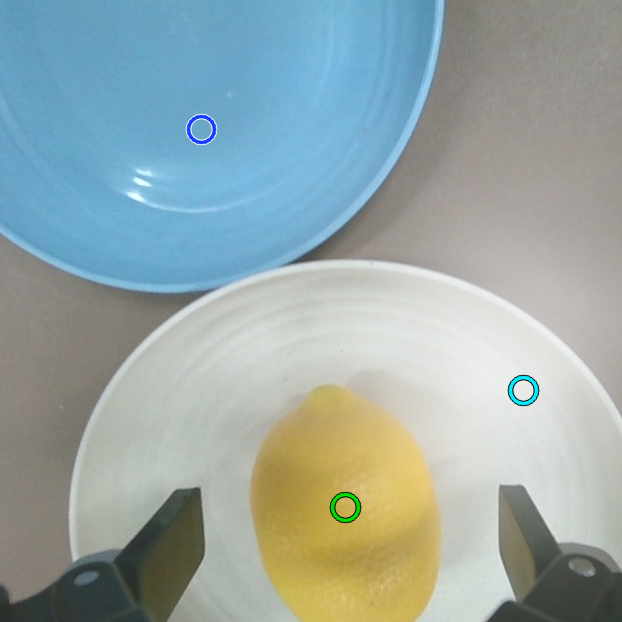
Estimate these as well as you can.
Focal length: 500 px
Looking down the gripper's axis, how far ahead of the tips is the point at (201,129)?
4.7 cm.
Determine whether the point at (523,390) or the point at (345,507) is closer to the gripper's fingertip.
The point at (345,507).
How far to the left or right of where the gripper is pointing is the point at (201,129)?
Left by 6.0 cm.
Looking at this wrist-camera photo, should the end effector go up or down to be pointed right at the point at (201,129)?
Up.
